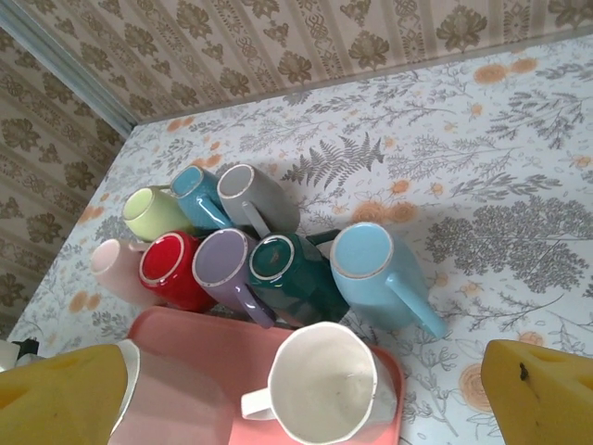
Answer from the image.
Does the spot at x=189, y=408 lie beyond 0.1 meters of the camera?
Yes.
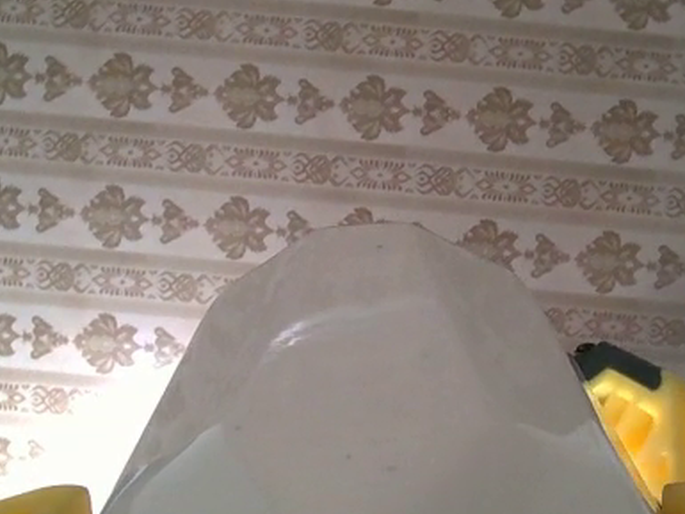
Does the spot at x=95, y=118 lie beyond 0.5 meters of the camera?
Yes.
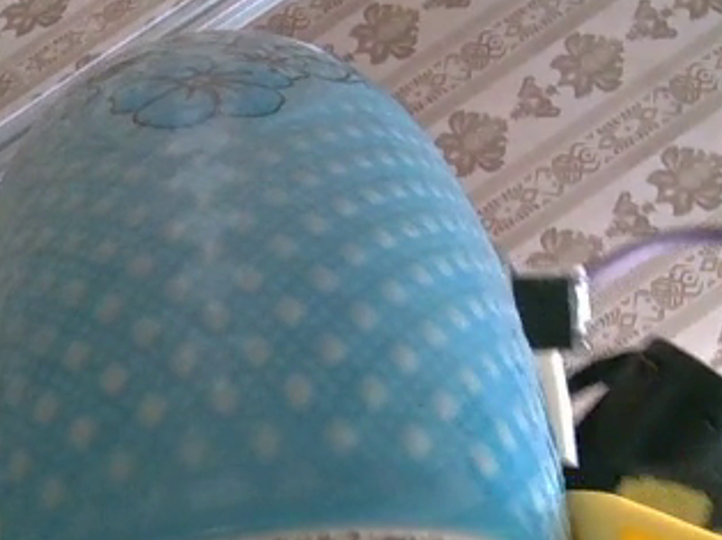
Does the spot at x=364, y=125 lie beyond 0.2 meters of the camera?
No.
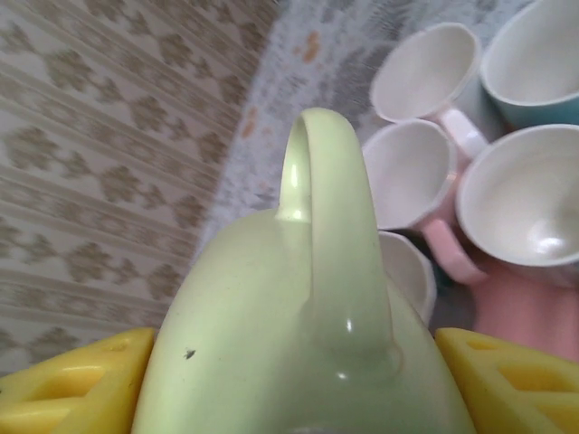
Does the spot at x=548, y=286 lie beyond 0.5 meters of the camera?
No.
